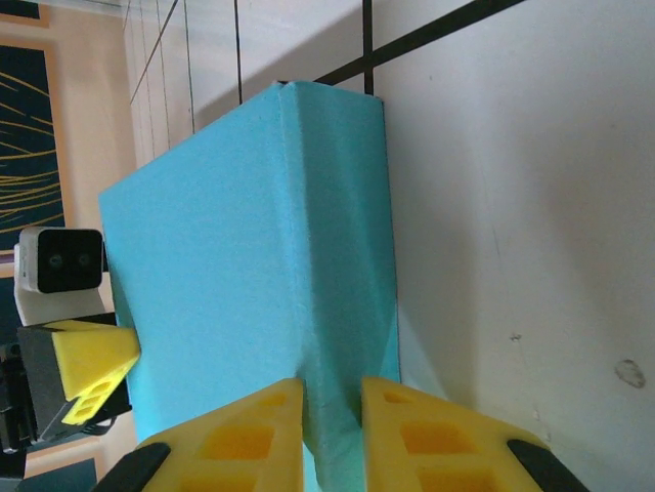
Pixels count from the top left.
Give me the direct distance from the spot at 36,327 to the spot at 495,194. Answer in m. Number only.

0.239

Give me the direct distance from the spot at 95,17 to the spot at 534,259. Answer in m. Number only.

0.805

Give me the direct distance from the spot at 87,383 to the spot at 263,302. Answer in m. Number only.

0.149

